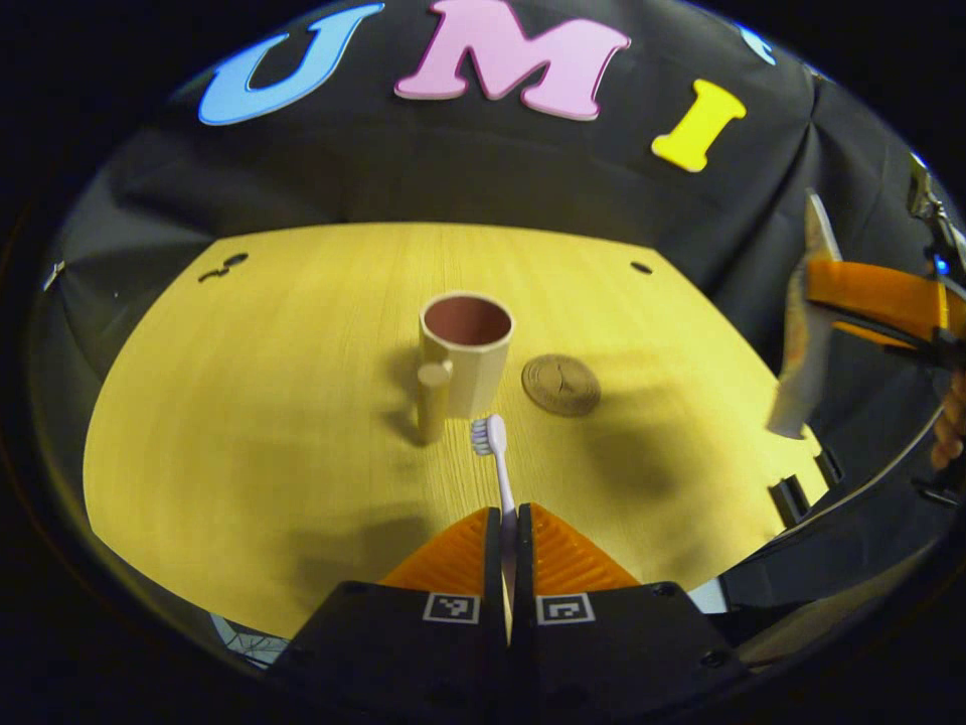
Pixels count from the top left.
Across, is the round coaster bigger than 0.12 m?
nope

Which is farther out, the beige cup or the toothbrush?
the beige cup

To pick up the beige cup, how wide is it across?
0.062 m

